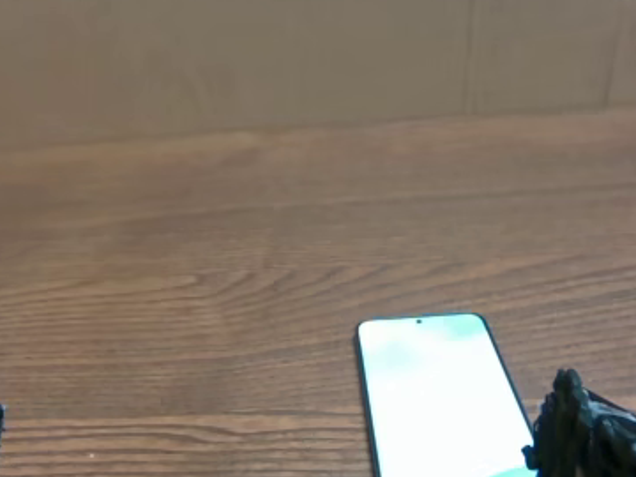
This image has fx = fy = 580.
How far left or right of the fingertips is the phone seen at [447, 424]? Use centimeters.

8.3cm to the right.

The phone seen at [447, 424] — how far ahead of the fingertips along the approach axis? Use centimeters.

About 13.1cm.

